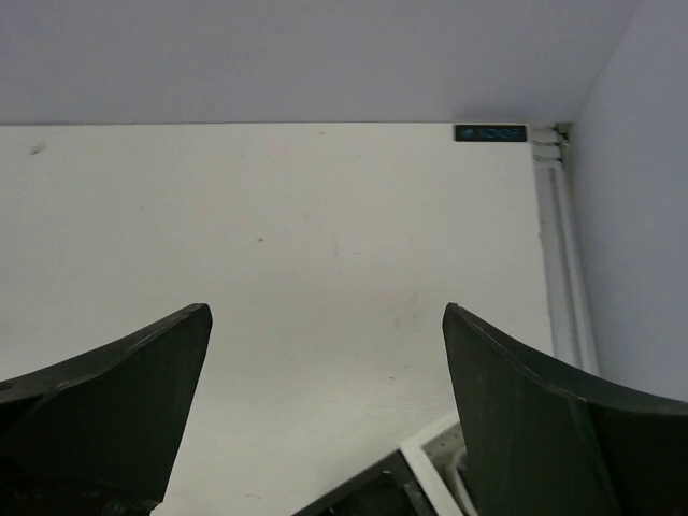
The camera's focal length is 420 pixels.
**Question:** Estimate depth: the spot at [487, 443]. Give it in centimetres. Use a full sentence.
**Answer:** The z-distance from the camera to the spot at [487, 443] is 10.4 cm.

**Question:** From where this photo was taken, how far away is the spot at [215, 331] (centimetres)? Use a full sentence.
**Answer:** The estimated depth of the spot at [215, 331] from the camera is 56.2 cm.

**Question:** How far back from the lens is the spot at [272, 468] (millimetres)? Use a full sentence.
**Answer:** From the viewpoint of this photo, the spot at [272, 468] is 484 mm away.

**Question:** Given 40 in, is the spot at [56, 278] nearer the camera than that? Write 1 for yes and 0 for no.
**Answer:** 1

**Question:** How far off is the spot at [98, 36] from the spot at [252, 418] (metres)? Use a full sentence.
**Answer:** The 3D distance between the spot at [252, 418] and the spot at [98, 36] comes to 0.560 m.

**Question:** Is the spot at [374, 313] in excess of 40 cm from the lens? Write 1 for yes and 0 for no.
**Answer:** 1

